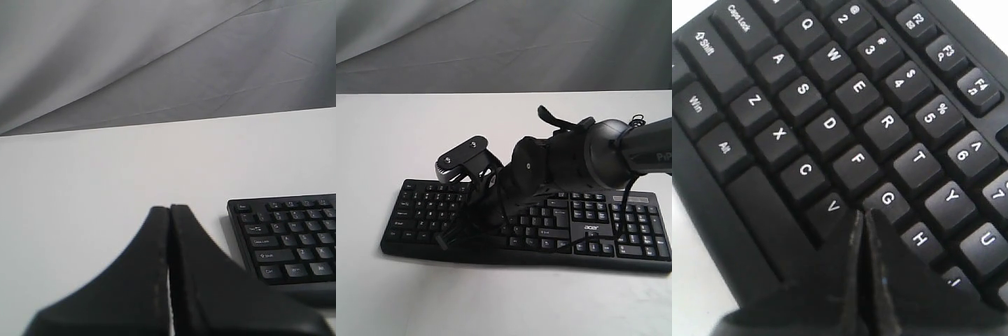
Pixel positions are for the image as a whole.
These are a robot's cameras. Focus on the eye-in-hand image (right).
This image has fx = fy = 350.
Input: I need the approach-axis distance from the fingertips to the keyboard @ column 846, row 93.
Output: 4.3cm from the fingertips.
